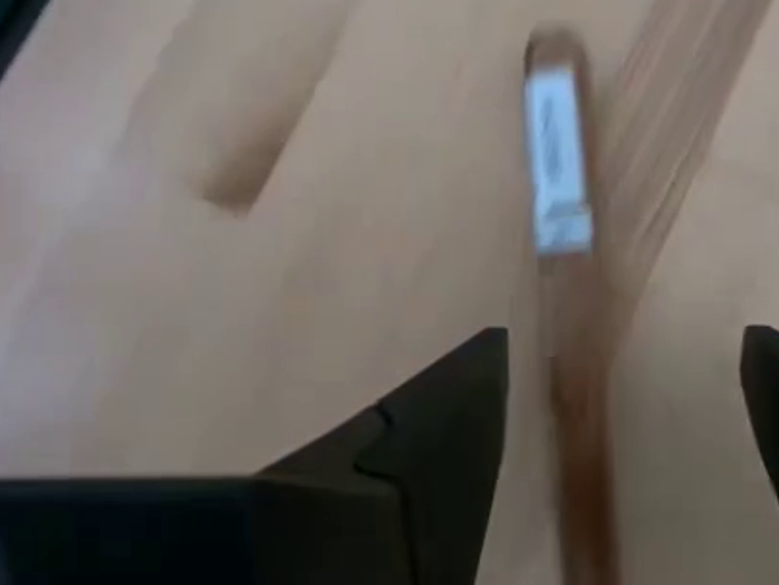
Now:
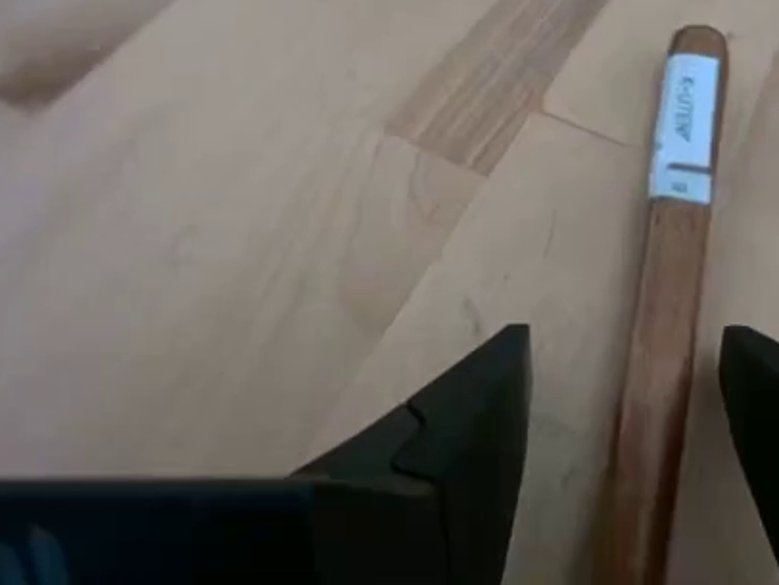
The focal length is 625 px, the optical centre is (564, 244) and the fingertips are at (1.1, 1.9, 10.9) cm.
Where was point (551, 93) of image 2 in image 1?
[718, 133]
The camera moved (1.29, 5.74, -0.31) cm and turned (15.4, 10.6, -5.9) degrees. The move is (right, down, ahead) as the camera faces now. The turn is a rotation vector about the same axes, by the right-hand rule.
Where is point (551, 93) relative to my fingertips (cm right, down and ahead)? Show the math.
Same point in image 1: (718, 133)
Lens distortion: small
Without the rotation = (718, 133) rotated by (-15.4, -10.6, 5.9) degrees = (600, 313)
Shift in y = 313 - 93 = 220 px
Pixels from centre = 313 - 244 = 69 px
Depth = (focal length * move down - pixels from centre * move ahead) / shift = (625 * 5.74 - 69 * (-0.31)) / 220 = (3587.5 - (-21.39)) / 220 = 3608.89 / 220 = 16.4 cm
Right of the camera = (x - centre x) * depth / focal length = (551 - 564) * 16.4 / 625 = -0.3 cm
Down from the camera = (y - centre y) * depth / focal length = (93 - 244) * 16.4 / 625 = -4.0 cm
Offset = (right, down, depth) - fingertips = (-0.3, -4.0, 16.4) - (1.1, 1.9, 10.9) = (-1.4, -5.9, 5.5) cm
Is that point where the fingertips would close? no
